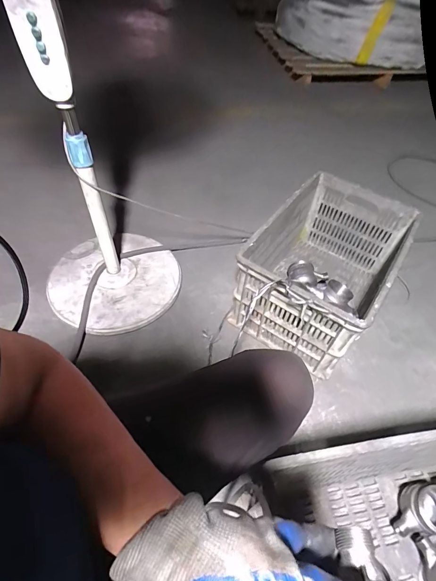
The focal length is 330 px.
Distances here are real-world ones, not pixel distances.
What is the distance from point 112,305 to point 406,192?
1.244m

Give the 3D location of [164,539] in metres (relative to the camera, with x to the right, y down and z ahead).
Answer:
(-0.033, 0.156, 0.210)

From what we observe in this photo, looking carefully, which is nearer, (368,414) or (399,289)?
(368,414)

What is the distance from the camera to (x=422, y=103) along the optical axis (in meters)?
1.544

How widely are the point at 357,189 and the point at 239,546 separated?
0.928 m

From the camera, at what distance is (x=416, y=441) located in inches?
20.55

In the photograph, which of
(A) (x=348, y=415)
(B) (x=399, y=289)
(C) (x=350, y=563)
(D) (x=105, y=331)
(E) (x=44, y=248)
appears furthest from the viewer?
(E) (x=44, y=248)

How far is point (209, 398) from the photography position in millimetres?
382

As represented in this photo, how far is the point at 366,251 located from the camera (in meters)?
1.021

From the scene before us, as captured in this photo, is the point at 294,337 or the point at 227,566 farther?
the point at 294,337

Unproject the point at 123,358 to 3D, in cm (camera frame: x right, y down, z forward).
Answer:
(-24.1, 17.3, 85.2)

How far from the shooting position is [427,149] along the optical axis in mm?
1580

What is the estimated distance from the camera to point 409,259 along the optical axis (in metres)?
1.088

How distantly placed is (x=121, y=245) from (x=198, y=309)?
316 millimetres

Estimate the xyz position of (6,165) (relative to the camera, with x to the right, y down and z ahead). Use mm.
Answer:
(-731, -433, 1156)

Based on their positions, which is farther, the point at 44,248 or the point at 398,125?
the point at 398,125

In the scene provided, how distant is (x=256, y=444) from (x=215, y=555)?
189 millimetres

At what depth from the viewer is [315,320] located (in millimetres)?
733

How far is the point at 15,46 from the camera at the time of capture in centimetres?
64.2

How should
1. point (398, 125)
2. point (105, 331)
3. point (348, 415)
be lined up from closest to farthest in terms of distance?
point (348, 415)
point (105, 331)
point (398, 125)

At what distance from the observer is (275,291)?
74.6 cm

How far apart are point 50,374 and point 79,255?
82.1cm

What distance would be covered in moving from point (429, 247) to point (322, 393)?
66.2 centimetres
